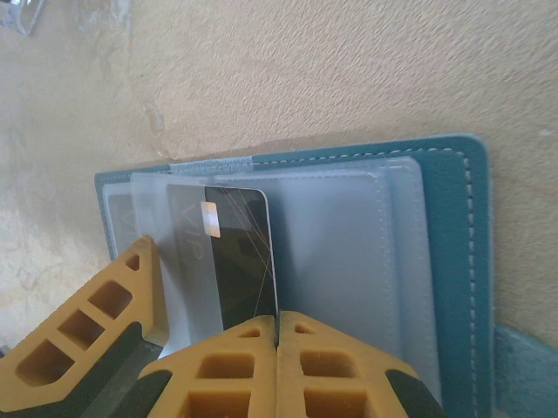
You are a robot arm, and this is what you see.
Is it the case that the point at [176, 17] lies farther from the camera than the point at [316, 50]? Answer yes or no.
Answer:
yes
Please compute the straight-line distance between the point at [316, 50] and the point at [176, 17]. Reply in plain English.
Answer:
I'd say 5.4 centimetres.
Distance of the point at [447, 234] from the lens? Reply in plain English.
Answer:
It's roughly 7.0 centimetres from the lens.
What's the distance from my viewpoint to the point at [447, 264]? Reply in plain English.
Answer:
7.1 centimetres.
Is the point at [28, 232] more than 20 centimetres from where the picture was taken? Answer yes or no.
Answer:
yes
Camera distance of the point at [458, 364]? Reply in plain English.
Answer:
Its depth is about 7.5 centimetres.
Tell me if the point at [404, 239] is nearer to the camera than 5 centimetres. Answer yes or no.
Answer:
no
